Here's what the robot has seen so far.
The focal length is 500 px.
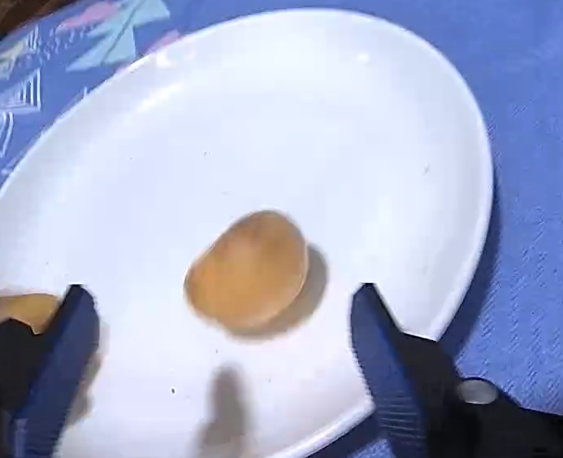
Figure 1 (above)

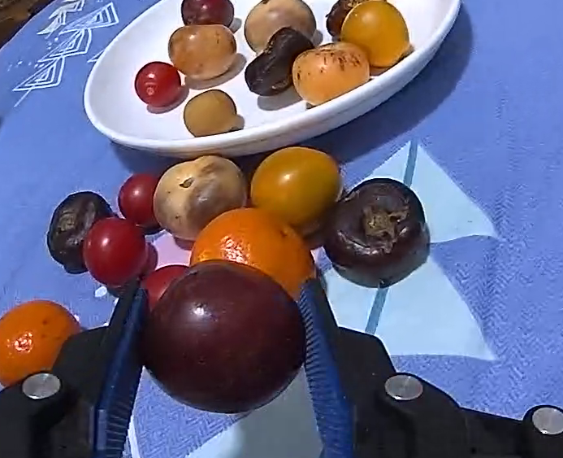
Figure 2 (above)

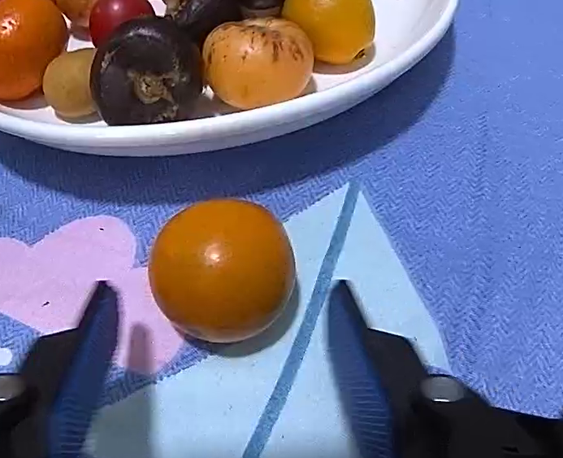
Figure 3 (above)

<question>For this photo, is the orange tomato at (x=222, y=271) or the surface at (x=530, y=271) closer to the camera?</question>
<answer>The orange tomato at (x=222, y=271)</answer>
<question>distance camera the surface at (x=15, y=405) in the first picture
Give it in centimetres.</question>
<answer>7.1cm</answer>
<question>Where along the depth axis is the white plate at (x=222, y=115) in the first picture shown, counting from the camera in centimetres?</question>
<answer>27.4cm</answer>
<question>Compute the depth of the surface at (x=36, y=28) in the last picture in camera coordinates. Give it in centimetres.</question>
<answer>16.5cm</answer>
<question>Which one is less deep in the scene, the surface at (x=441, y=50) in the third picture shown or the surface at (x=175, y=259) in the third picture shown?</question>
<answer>The surface at (x=175, y=259) in the third picture shown</answer>
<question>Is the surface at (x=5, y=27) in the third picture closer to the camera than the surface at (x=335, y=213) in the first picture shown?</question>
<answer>Yes</answer>
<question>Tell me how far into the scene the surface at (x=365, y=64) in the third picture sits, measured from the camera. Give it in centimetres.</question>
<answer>19.5cm</answer>
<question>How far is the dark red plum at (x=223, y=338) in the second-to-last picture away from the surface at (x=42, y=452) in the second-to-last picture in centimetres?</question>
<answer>5.0cm</answer>
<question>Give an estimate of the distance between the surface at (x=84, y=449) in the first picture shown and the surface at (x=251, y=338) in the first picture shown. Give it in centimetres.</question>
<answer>7.6cm</answer>
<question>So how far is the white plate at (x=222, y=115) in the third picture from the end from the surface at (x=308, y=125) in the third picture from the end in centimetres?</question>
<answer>5.5cm</answer>
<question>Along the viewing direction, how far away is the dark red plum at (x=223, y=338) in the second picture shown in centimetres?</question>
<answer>10.7cm</answer>
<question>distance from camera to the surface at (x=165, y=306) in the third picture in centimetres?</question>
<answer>12.4cm</answer>
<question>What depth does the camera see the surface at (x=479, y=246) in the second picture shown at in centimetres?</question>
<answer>18.8cm</answer>
